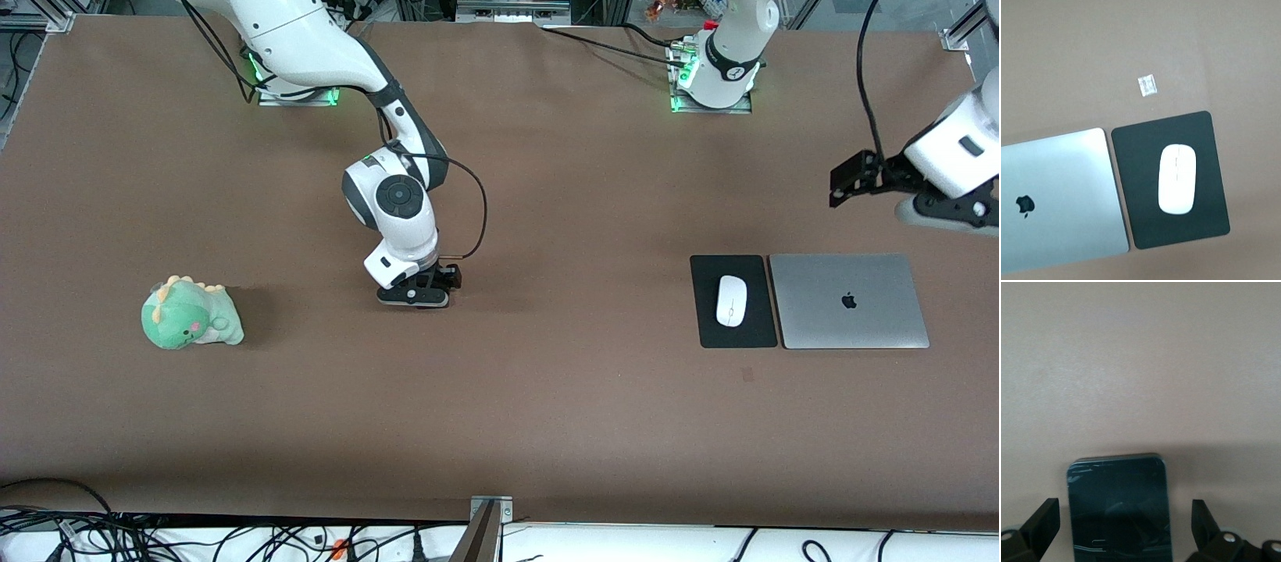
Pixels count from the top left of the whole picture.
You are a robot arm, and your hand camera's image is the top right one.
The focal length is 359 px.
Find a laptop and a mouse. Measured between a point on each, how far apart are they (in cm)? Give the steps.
Laptop: at (1028, 202), depth ≈ 59.5 cm
Mouse: at (1177, 177), depth ≈ 58.4 cm
Difference in the image plane ≈ 25.3 cm
Depth difference = 59.5 - 58.4 = 1.1 cm
Straight-line distance = √(difference in the image plane² + depth difference²) = √(25.3² + 1.1²) = 25.3 cm
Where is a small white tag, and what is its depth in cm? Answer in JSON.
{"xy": [1147, 85], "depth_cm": 56.3}
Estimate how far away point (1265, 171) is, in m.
0.581
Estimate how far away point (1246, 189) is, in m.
0.587
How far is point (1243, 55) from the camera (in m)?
0.552
